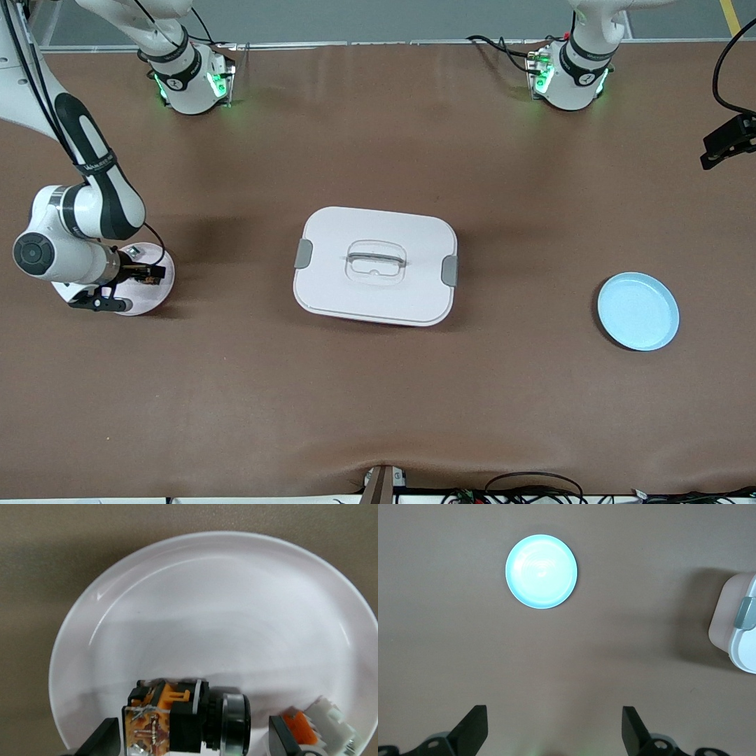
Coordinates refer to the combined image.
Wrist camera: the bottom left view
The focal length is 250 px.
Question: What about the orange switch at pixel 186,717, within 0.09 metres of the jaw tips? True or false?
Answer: true

